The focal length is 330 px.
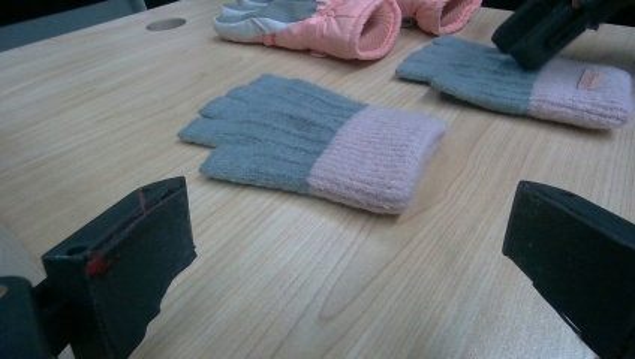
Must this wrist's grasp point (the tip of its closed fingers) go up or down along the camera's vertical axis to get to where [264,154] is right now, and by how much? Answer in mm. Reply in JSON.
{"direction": "up", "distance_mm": 22}

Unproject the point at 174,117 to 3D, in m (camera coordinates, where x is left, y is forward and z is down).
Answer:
(0.107, 0.243, -0.047)

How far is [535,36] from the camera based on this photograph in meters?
0.216

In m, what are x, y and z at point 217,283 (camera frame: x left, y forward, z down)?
(0.043, 0.138, 0.044)

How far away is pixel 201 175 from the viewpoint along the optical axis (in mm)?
191

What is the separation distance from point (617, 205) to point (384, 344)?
141mm

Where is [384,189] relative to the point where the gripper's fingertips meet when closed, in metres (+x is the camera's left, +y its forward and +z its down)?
(-0.021, 0.038, -0.003)

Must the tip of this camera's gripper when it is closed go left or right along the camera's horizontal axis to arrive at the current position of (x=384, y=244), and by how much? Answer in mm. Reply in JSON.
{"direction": "right", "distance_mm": 21}

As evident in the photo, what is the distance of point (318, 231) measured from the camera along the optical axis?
0.516 feet

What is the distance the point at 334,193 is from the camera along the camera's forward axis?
0.165 metres

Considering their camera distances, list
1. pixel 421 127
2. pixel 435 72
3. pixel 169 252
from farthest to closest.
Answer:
pixel 435 72 > pixel 421 127 > pixel 169 252

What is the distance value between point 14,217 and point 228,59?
215mm

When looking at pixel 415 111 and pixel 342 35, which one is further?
pixel 342 35

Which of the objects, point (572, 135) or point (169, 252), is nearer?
point (169, 252)

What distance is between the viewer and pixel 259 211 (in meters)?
0.168

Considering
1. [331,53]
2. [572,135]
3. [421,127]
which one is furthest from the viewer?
[331,53]

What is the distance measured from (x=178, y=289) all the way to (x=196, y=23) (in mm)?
378

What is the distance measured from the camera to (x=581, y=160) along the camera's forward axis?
18.6 cm

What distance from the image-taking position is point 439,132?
0.183 metres

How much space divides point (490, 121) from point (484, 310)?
0.461ft

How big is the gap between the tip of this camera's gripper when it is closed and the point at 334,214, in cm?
5.2

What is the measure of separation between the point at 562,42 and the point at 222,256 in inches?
9.95

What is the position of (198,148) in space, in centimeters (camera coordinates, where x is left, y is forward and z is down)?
(7.8, 21.2, -2.0)

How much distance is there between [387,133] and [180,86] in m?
0.194

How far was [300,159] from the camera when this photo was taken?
18.0cm

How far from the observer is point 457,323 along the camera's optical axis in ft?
0.399

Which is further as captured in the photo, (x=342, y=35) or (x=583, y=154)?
(x=342, y=35)
